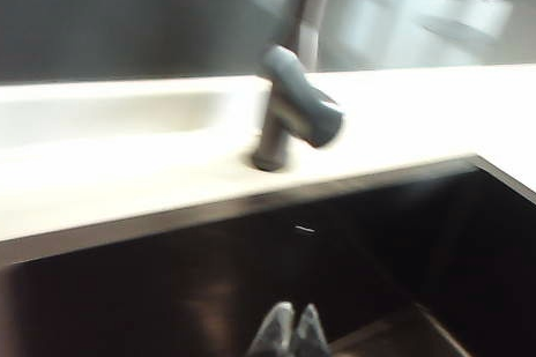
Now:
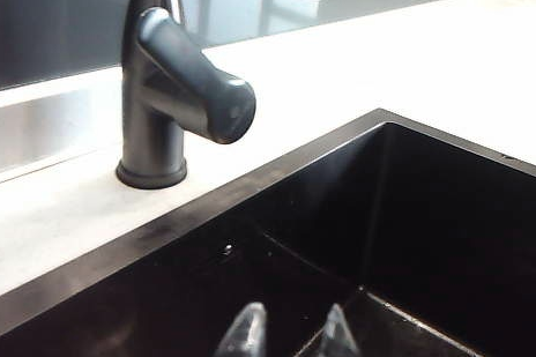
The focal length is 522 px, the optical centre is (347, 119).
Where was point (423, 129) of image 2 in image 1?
[507, 180]
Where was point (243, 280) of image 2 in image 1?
[313, 259]
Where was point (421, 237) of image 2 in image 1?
[484, 276]
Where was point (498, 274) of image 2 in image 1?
out of view
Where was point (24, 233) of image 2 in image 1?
[173, 179]
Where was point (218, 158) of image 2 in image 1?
[319, 161]
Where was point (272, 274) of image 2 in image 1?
[338, 263]
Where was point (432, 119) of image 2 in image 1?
[522, 174]
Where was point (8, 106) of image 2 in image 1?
[186, 90]
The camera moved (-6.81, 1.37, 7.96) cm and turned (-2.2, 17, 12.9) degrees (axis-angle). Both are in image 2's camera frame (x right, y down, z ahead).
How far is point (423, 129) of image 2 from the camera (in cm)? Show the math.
Match in image 1: (507, 180)
Lens distortion: small
With the camera's turn undone = (507, 180) rotated by (2.2, -17, -12.9) degrees = (355, 139)
Disparity in x = 355 - 423 = -68 px
Pixels from centre = 355 - 347 = 8 px
Depth = (focal length · move right - pixels from centre · move ahead) / disparity = (522 · (-6.81) - 8 · 7.96) / (-68) = (-3554.82 - 63.68) / (-68) = -3618.5 / (-68) = 53.2 cm
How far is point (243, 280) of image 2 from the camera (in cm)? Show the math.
Match in image 1: (313, 259)
Lens distortion: small
With the camera's turn undone = (313, 259) rotated by (2.2, -17, -12.9) degrees = (185, 267)
Disparity in x = 185 - 243 = -58 px
Pixels from centre = 185 - 347 = -162 px
Depth = (focal length · move right - pixels from centre · move ahead) / disparity = (522 · (-6.81) - (-162) · 7.96) / (-58) = (-3554.82 - (-1289.52)) / (-58) = -2265.3 / (-58) = 39.1 cm
